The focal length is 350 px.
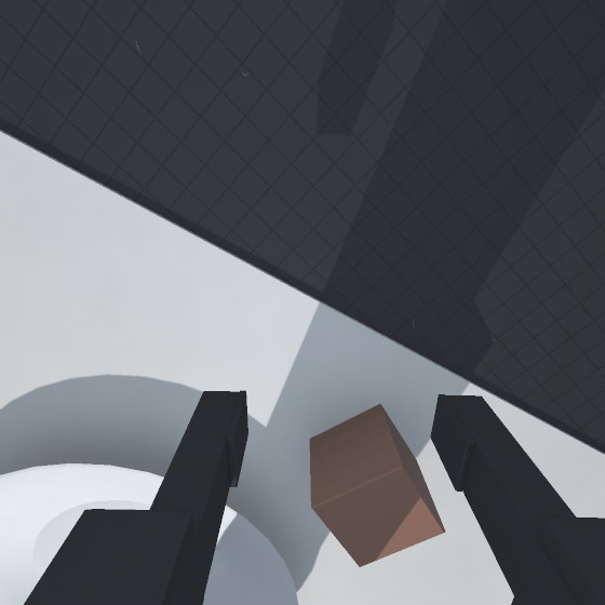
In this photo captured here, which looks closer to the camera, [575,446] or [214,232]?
[214,232]

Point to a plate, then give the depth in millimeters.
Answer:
[75,488], 202 millimeters

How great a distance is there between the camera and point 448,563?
236 millimetres

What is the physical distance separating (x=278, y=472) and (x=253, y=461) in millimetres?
17

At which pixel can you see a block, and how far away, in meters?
(371, 487), 0.154 meters

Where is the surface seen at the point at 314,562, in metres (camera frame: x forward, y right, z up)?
(0.236, 0.009, -0.178)

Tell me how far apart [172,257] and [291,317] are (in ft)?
0.214

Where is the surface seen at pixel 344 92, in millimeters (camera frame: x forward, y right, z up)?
(147, 18, 89)

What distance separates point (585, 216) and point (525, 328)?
6.0 cm

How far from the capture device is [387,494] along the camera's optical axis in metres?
0.155

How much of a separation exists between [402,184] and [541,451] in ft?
0.583

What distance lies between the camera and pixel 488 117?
0.150 m

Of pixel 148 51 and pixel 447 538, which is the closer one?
pixel 148 51

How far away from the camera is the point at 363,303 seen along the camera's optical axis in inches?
7.00

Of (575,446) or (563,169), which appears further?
(575,446)

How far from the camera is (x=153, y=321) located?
179 millimetres

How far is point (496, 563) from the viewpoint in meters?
0.236

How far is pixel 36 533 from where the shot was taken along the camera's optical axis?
222mm

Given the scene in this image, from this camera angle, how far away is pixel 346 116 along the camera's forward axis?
150mm
